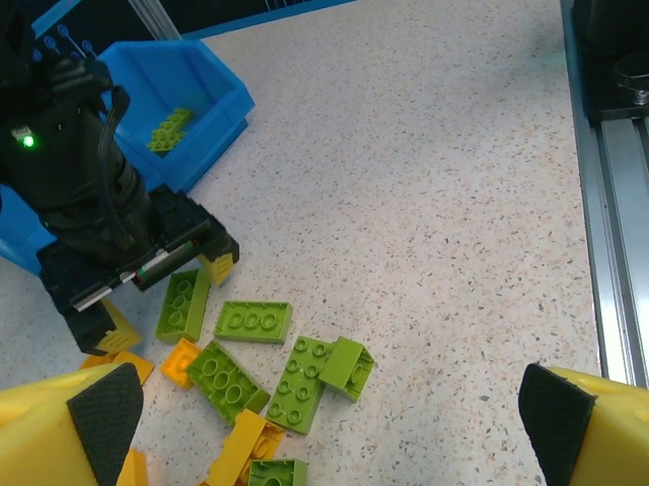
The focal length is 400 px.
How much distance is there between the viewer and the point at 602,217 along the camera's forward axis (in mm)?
287

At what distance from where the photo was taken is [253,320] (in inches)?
12.91

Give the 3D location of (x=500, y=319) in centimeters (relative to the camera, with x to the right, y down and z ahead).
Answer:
(12.0, 5.3, 26.8)

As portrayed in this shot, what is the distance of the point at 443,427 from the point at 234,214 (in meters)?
0.291

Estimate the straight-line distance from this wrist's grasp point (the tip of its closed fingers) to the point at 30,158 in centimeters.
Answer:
18.0

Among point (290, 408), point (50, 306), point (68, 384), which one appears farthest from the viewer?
point (50, 306)

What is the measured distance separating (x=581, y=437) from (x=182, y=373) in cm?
30.2

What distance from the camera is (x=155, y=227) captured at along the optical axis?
0.257 meters

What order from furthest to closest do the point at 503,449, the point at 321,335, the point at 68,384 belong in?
1. the point at 321,335
2. the point at 503,449
3. the point at 68,384

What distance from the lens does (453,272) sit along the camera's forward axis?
300 mm

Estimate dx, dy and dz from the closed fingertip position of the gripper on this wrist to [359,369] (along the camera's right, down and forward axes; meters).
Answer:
(0.022, 0.052, 0.175)

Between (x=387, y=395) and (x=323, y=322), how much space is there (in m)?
0.076

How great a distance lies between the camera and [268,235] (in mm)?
391

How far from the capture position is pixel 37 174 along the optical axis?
0.189 metres

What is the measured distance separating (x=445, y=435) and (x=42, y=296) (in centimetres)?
46.3

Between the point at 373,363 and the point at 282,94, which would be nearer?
the point at 373,363

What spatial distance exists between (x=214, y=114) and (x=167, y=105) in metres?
0.200

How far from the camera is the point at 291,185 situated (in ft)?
1.390

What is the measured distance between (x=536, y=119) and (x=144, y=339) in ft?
1.368

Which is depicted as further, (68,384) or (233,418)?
(233,418)

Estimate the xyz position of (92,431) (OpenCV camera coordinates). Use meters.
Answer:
(-0.045, 0.037, 0.076)

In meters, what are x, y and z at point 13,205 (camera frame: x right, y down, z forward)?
(-0.410, -0.049, 0.515)

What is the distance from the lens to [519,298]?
27.3 cm

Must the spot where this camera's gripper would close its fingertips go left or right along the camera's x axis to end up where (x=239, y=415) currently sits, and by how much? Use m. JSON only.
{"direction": "left", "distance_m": 0.057}

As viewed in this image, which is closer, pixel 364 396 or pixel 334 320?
pixel 364 396

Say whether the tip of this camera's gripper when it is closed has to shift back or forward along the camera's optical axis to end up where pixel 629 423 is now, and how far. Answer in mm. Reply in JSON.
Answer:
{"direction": "back", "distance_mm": 29}

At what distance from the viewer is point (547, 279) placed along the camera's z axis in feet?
0.896
